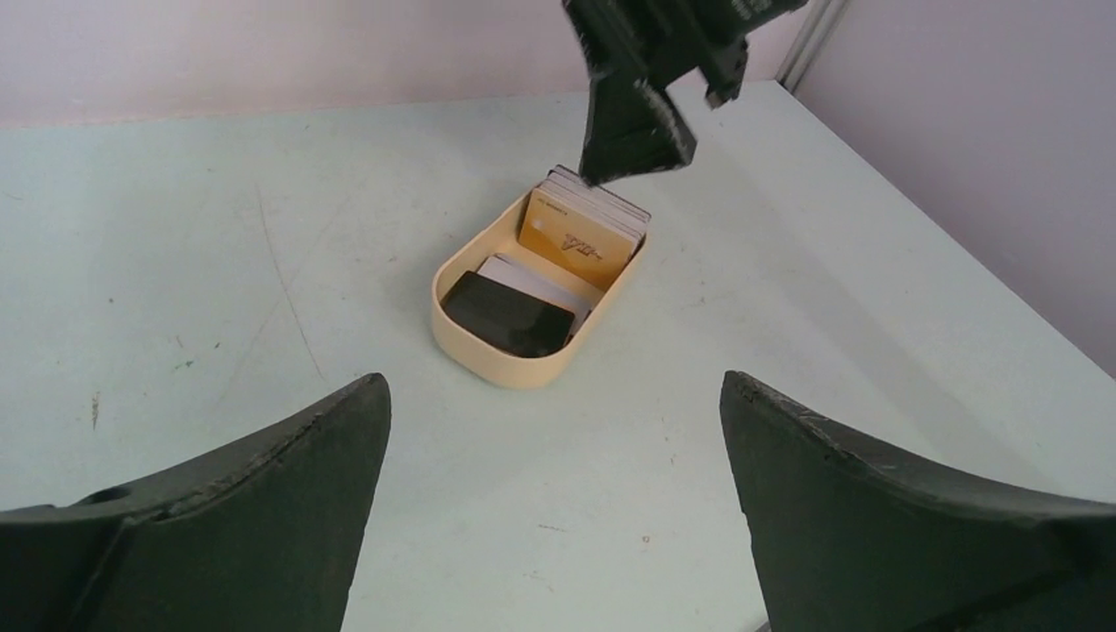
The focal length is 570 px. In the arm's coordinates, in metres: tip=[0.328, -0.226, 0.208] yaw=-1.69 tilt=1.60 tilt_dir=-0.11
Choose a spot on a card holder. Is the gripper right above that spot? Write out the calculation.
Card holder: pixel (513, 371)
Going straight down, the gripper lands at: (472, 594)
Error right in the picture ≈ 0.010 m
Error up in the picture ≈ 0.126 m
Picture right, in the arm's axes = (cos(yaw), sin(yaw)) = (cos(-1.69), sin(-1.69)) = (-0.119, -0.993)
Picture up, in the arm's axes = (-sin(yaw), cos(yaw)) = (0.993, -0.119)
Move = error right × picture right + error up × picture up = 0.010 × (-0.119, -0.993) + 0.126 × (0.993, -0.119) = (0.124, -0.025) m
Goal = tip + move = (0.328, -0.226) + (0.124, -0.025) = (0.452, -0.251) m
Length of the move = √(0.124² + (-0.025)²) = 0.126 m
Lined up (within 0.02 m)? 0.126 ≥ 0.02, so no
